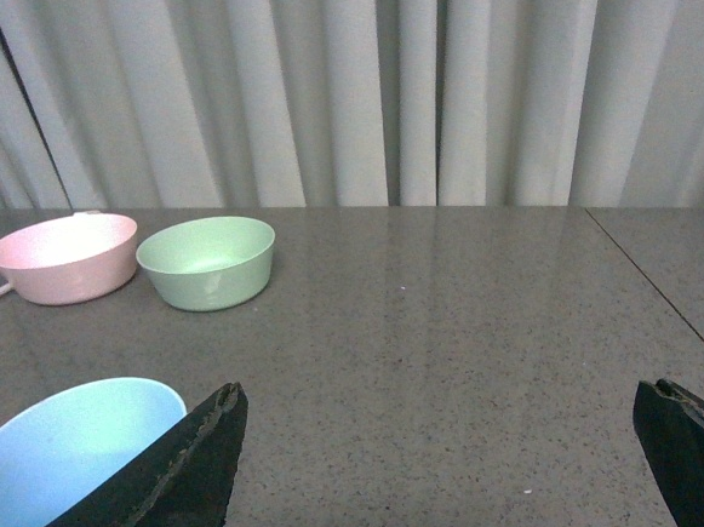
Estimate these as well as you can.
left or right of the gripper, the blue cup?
left
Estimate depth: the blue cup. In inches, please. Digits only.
8.5
